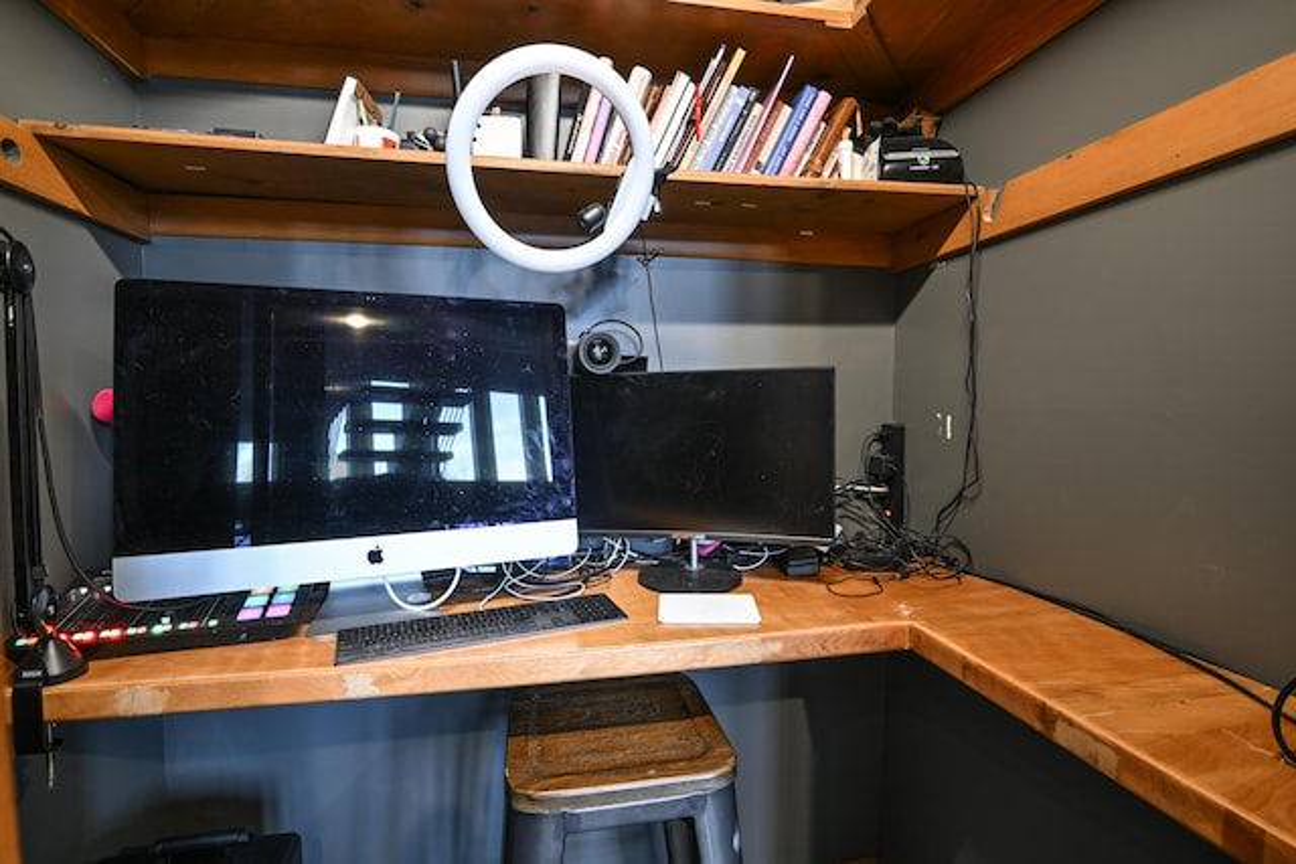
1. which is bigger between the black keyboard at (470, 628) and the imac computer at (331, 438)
The imac computer
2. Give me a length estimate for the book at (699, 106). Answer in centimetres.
Approx. 21.7 centimetres
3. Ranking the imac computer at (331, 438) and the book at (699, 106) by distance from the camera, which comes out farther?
The book
